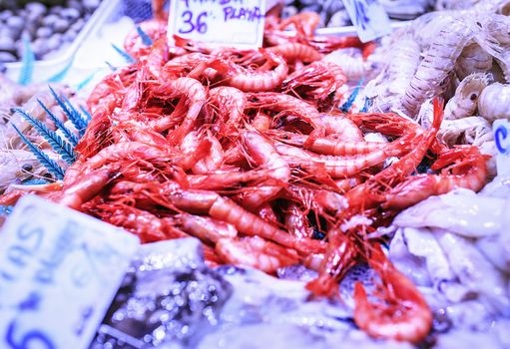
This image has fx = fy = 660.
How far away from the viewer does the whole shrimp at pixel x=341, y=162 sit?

49.6 cm

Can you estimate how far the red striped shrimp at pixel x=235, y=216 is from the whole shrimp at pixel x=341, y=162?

9.6 cm

